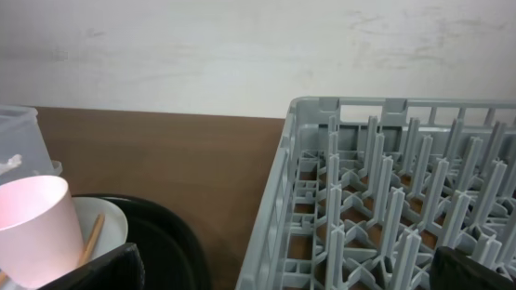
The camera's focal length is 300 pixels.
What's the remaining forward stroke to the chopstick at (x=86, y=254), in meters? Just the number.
0.160
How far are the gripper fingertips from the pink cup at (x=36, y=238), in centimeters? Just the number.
27.3
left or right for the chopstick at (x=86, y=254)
left
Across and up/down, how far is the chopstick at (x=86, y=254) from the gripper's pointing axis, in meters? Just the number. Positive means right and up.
(-0.204, -0.153)
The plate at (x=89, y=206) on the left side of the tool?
Yes
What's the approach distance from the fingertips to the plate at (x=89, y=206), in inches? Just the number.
9.0
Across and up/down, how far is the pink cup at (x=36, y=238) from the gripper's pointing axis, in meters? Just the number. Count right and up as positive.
(-0.216, -0.106)
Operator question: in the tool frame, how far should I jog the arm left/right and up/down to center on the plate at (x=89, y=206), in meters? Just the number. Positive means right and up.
(-0.239, -0.143)
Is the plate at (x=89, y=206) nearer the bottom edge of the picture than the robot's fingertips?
No
